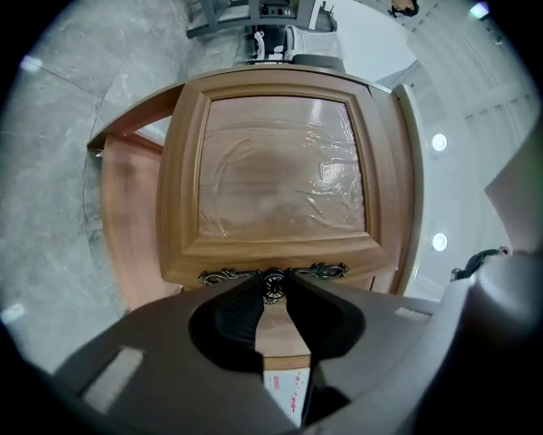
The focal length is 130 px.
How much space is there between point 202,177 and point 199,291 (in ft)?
0.399

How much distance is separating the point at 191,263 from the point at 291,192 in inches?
5.50

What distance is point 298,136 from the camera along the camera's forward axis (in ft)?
0.451

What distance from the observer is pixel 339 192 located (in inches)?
5.43

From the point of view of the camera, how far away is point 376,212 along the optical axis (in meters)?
0.133

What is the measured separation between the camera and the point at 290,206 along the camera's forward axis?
136mm

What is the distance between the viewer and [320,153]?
0.453 ft

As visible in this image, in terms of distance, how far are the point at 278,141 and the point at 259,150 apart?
0.084 ft

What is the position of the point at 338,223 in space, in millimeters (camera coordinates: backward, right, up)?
(-137, 75, -10)

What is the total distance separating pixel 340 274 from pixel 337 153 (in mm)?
143

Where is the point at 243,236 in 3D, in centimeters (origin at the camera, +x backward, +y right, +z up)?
(-13.5, -3.3, -2.3)

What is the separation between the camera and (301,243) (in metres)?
0.133

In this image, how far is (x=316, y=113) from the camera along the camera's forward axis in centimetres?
13.8

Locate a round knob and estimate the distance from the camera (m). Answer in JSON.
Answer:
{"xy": [273, 285], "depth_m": 0.097}

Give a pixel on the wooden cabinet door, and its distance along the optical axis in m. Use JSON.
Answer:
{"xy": [280, 161], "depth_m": 0.137}

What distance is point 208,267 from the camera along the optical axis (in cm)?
12.7
